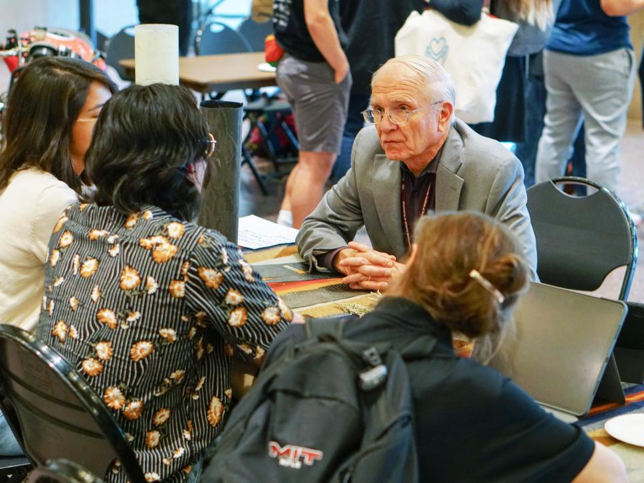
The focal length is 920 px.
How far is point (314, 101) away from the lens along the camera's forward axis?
14.4 feet

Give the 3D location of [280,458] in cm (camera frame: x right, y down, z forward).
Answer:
(-6, 29, 122)

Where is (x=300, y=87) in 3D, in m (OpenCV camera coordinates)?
(-0.10, -0.73, 4.37)

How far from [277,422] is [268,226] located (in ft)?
5.33

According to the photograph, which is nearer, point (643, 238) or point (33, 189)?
point (33, 189)

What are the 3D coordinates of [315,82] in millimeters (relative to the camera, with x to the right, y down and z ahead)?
(-31, -749, 4336)

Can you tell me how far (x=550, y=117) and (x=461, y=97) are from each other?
1.51 m

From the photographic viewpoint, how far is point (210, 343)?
175 centimetres

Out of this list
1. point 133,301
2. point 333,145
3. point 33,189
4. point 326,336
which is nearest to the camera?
point 326,336

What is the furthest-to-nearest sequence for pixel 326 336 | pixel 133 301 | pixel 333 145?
pixel 333 145 > pixel 133 301 > pixel 326 336

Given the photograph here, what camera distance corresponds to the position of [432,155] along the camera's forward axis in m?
2.38

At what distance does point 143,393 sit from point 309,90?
9.45 feet

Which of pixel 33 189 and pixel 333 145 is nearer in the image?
pixel 33 189

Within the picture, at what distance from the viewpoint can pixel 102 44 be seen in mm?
9877

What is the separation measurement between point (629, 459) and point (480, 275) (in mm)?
525

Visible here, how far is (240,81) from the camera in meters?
5.24

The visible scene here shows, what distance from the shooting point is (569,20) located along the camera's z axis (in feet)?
15.3

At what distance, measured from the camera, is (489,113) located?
3745 millimetres

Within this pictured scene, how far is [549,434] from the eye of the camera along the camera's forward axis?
1.30 meters

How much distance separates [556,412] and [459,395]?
1.63 feet

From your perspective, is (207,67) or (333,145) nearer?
(333,145)

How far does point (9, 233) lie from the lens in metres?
2.09

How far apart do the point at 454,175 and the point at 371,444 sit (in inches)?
49.4
